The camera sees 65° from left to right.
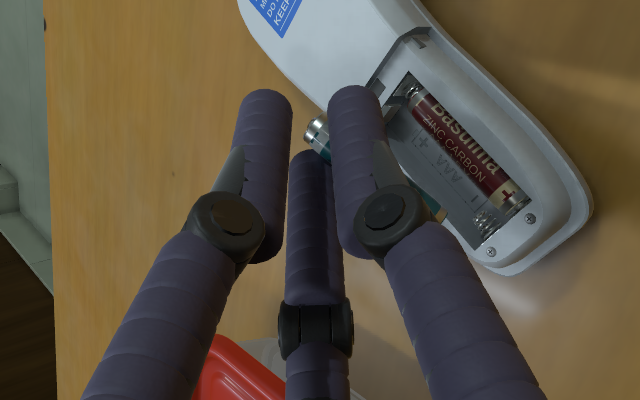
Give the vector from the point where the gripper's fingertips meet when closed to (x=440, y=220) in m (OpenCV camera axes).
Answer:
(0.034, 0.017, 0.002)

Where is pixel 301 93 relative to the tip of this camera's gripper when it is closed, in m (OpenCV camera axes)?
(-0.005, -0.031, 0.076)

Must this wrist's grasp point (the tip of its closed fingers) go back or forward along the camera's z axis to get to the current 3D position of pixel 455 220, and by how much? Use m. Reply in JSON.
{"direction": "forward", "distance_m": 0.021}

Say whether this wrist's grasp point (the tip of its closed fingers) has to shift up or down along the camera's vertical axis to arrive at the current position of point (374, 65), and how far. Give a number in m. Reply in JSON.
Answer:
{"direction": "up", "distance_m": 0.029}

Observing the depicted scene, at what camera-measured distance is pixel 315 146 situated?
0.447 ft

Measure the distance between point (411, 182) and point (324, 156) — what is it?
0.080ft

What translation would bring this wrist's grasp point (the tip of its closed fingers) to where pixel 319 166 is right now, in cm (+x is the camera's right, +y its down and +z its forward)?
(0.2, 0.3, 0.7)

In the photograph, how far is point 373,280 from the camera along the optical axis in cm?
19.8

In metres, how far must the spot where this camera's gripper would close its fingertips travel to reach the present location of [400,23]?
0.05

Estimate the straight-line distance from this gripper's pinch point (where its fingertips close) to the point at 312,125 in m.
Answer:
0.009

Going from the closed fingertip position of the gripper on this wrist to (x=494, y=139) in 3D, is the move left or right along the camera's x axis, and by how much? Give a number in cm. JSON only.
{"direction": "right", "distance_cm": 4.9}

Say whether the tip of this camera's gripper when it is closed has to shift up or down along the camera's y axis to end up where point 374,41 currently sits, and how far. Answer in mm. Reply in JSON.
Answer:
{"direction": "up", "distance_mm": 35}

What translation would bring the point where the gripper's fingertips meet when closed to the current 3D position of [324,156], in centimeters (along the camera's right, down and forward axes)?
(0.3, 0.0, 0.7)

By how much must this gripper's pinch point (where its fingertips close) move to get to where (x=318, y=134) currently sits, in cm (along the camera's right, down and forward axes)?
(0.2, -0.6, 0.5)

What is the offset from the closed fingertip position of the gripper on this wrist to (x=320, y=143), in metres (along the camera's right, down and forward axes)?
(0.002, -0.003, 0.005)

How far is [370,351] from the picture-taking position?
0.675 ft

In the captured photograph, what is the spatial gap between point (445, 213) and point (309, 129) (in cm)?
4.2

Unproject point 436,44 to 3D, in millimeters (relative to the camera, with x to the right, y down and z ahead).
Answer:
(35, -47, 152)

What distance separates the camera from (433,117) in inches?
5.75
